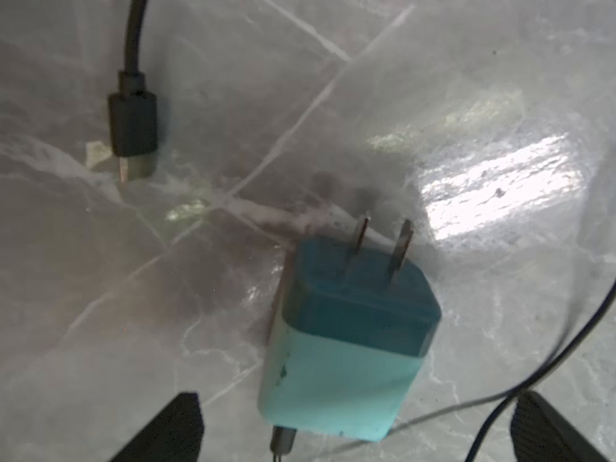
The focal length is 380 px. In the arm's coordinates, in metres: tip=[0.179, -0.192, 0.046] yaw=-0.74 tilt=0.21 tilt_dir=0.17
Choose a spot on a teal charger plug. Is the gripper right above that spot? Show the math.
Teal charger plug: pixel (355, 322)
Going straight down, the gripper lands at: (356, 385)
Error right in the image ≈ -0.001 m
Error up in the image ≈ 0.020 m
Image right, in the arm's axes = (cos(yaw), sin(yaw)) = (cos(-0.74), sin(-0.74)) = (0.738, -0.674)
Image up, in the arm's axes = (-sin(yaw), cos(yaw)) = (0.674, 0.738)
Move = error right × image right + error up × image up = -0.001 × (0.738, -0.674) + 0.020 × (0.674, 0.738) = (0.013, 0.015) m
Target = tip + move = (0.179, -0.192) + (0.013, 0.015) = (0.192, -0.177) m
Distance to move = √(0.013² + 0.015²) = 0.01985 m
Lined up (within 0.02 m)? 0.01985 < 0.02, so yes
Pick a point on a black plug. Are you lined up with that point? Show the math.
Black plug: pixel (132, 106)
Going straight down, the gripper lands at: (356, 385)
Error right in the image ≈ -0.051 m
Error up in the image ≈ 0.070 m
Image right, in the arm's axes = (cos(yaw), sin(yaw)) = (cos(-0.74), sin(-0.74)) = (0.738, -0.674)
Image up, in the arm's axes = (-sin(yaw), cos(yaw)) = (0.674, 0.738)
Move = error right × image right + error up × image up = -0.051 × (0.738, -0.674) + 0.070 × (0.674, 0.738) = (0.010, 0.086) m
Target = tip + move = (0.179, -0.192) + (0.010, 0.086) = (0.189, -0.106) m
Distance to move = √(0.010² + 0.086²) = 0.087 m
Lined up (within 0.02 m)? 0.087 ≥ 0.02, so no
